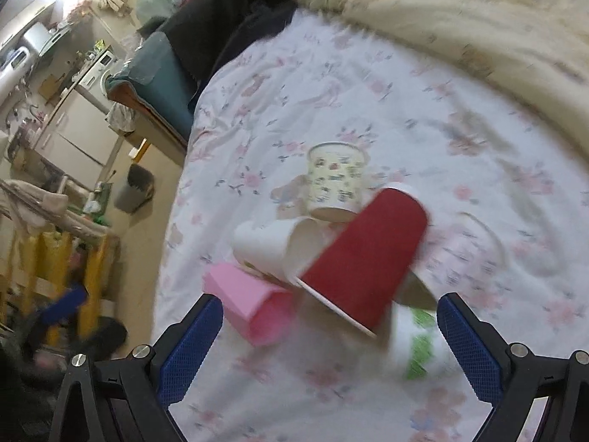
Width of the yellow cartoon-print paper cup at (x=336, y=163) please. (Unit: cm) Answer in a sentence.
I'd say 5.8 cm.
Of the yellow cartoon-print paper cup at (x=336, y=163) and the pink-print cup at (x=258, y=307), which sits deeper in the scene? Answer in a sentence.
I'd go with the yellow cartoon-print paper cup.
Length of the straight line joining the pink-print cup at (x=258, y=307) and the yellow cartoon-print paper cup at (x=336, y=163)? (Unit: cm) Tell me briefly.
Somewhere around 15.9 cm.
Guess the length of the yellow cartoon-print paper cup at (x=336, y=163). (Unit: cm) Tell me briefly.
Roughly 8.4 cm at its longest.
